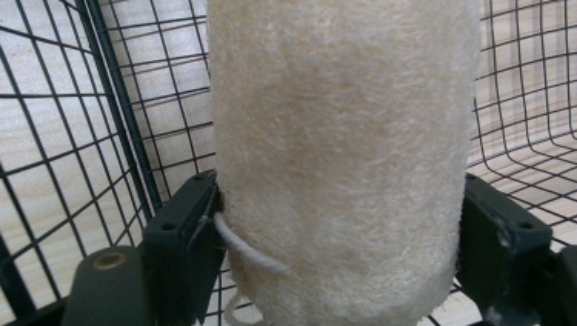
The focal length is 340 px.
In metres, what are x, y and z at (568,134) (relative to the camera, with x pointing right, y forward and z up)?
(0.146, 0.168, 0.015)

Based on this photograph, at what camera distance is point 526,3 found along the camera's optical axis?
15.3 cm

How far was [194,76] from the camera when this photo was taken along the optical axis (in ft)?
0.430

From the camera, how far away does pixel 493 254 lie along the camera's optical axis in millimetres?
68

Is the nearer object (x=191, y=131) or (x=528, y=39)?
(x=191, y=131)

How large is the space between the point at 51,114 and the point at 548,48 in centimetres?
22.0

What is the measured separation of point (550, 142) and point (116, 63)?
0.204 meters

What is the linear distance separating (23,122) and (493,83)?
198 mm

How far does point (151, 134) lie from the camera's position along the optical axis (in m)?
0.131

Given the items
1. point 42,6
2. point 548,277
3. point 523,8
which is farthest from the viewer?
point 523,8

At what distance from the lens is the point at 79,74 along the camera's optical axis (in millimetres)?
123

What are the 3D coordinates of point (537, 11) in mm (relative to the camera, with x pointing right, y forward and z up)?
(118, 155, 72)

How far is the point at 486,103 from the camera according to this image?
0.158 metres

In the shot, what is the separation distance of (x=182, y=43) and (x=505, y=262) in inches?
4.86

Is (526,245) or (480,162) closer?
(526,245)

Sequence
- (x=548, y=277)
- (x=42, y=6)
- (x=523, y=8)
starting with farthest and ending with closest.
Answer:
(x=523, y=8) → (x=42, y=6) → (x=548, y=277)

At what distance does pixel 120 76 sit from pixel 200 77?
2.9 cm

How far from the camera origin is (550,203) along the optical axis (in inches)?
6.87

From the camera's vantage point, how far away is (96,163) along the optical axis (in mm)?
130

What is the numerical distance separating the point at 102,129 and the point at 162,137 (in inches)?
0.85

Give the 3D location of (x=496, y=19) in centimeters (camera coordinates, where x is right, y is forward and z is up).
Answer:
(9.6, 15.2, 6.7)

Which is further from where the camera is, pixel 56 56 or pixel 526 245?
pixel 56 56

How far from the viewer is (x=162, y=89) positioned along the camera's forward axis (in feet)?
0.425
